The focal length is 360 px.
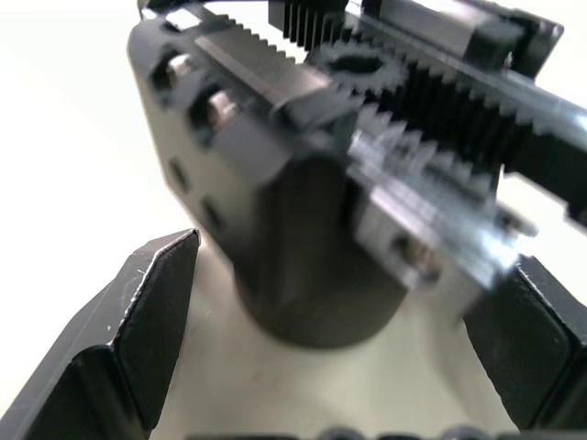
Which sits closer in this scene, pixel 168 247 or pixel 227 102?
pixel 227 102

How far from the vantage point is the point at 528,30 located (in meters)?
0.063

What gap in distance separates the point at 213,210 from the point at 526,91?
5.6 cm

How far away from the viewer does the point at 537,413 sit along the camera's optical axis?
0.215ft

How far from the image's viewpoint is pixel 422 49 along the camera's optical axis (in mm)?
65

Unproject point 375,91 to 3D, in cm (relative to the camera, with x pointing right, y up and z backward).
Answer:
(1.4, 2.0, -5.8)

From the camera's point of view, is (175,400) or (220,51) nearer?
(220,51)

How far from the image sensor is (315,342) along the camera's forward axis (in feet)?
0.297

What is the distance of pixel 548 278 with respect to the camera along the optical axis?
0.070m

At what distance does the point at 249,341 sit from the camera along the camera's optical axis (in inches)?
3.65

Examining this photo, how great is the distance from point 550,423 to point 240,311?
70 mm

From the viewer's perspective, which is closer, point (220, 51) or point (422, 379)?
point (220, 51)

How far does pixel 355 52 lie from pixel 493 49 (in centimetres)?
2.3

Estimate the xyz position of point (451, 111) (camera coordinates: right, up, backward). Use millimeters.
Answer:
(28, 18, -62)

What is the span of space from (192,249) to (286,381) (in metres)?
0.042

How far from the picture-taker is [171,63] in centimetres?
6.1

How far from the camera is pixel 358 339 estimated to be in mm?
93

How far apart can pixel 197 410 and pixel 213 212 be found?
0.159 feet

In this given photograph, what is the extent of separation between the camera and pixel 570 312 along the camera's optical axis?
63 mm

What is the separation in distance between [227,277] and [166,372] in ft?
0.113

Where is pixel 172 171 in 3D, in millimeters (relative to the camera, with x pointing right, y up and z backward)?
(-23, 9, -71)
